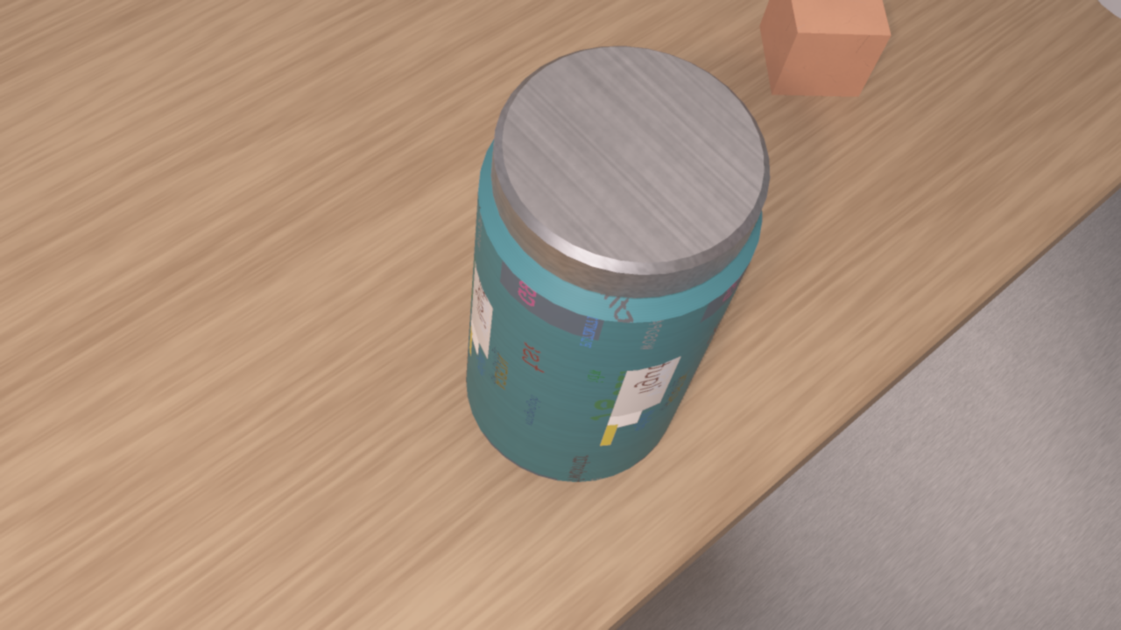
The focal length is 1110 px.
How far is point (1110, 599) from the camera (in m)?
1.193
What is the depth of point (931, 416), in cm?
127.5
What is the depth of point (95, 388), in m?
0.370
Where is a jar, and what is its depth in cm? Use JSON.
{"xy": [606, 255], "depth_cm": 25.0}
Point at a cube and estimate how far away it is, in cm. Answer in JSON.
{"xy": [822, 45], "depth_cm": 43.4}
